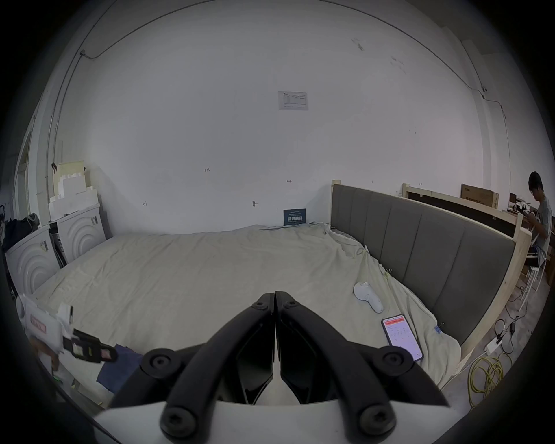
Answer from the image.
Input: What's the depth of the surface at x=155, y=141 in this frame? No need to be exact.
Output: 39 inches
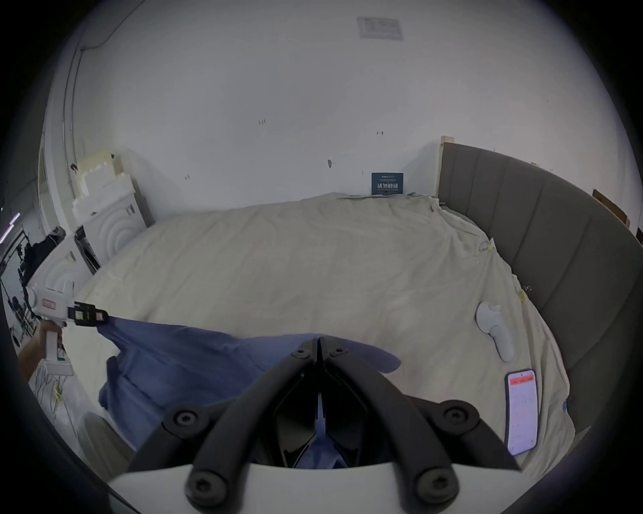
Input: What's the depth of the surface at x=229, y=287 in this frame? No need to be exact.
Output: 18 inches
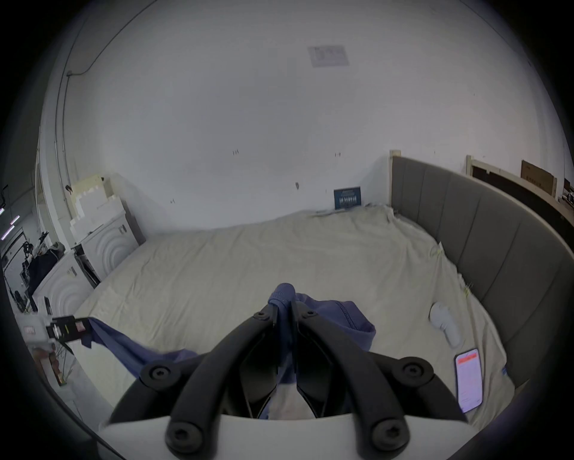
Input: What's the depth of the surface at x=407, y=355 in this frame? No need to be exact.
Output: 10 inches
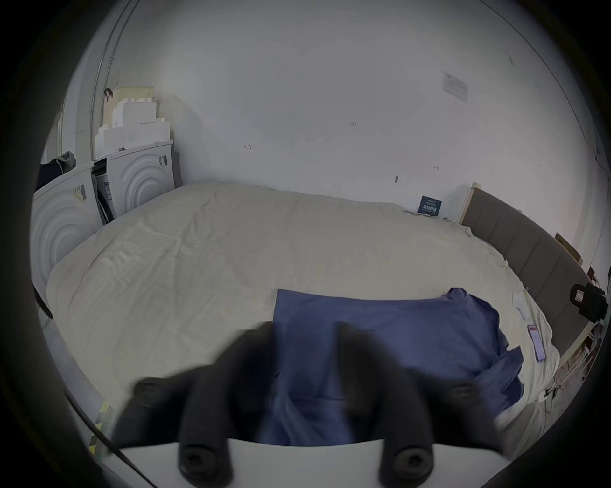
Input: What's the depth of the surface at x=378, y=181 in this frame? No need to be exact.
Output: 41 inches
